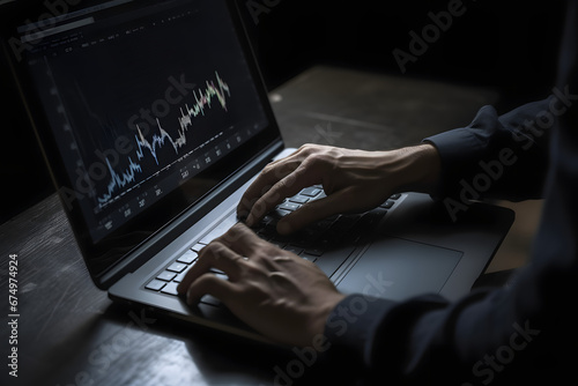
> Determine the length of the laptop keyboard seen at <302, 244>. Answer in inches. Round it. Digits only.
10
